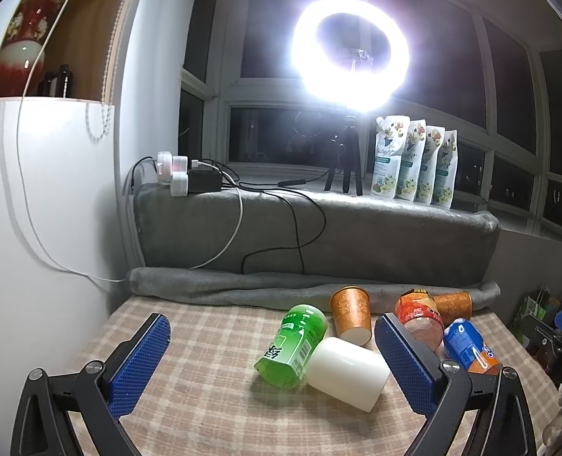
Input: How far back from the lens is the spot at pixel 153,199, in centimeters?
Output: About 43.4 centimeters.
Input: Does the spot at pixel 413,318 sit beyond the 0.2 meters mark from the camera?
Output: Yes.
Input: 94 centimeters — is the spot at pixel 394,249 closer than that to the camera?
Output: Yes.
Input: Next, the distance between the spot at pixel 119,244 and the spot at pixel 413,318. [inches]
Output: About 23.1 inches.
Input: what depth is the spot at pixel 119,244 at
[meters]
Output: About 0.459 meters.
